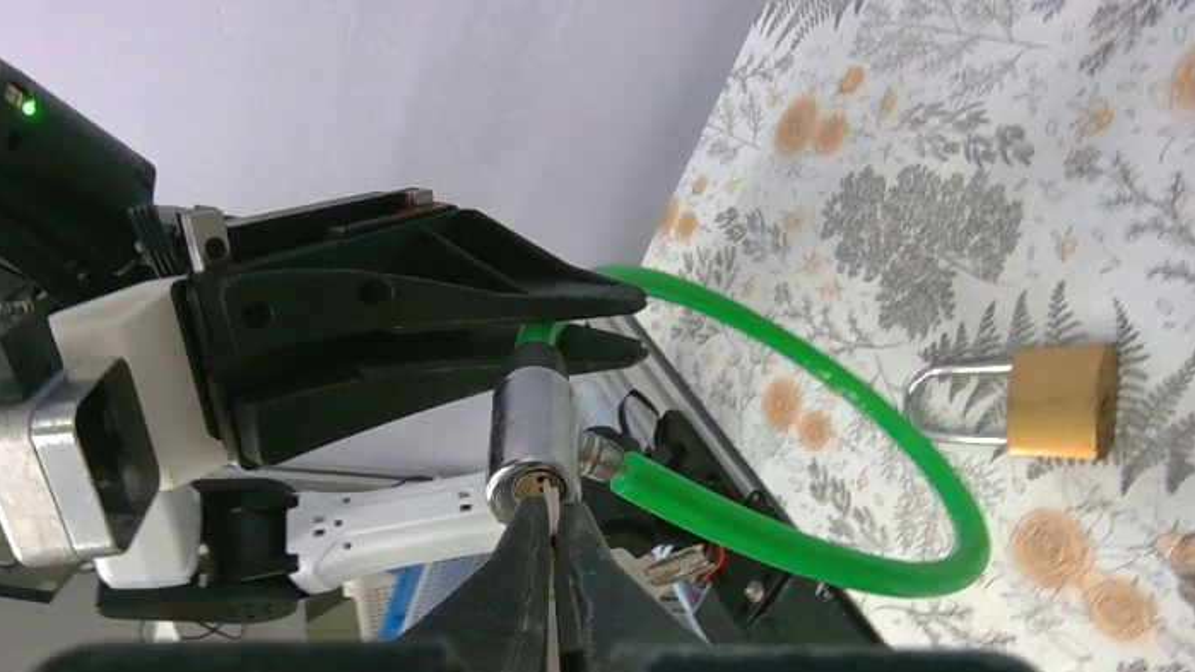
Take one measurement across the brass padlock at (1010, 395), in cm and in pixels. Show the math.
True size: about 4.8 cm
Opposite edges: (1010, 363), (1010, 453)
Size in the image = 453 - 363 = 90 px
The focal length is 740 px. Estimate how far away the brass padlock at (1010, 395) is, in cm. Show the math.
Distance = focal length * true size / size in the image = 740 * 4.8 / 90 = 39.5 cm
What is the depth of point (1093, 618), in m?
0.36
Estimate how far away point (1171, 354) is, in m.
0.34
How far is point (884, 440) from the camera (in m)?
0.47
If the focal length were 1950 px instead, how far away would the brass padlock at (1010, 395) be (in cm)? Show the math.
Distance = focal length * true size / size in the image = 1950 * 4.8 / 90 = 104.0 cm
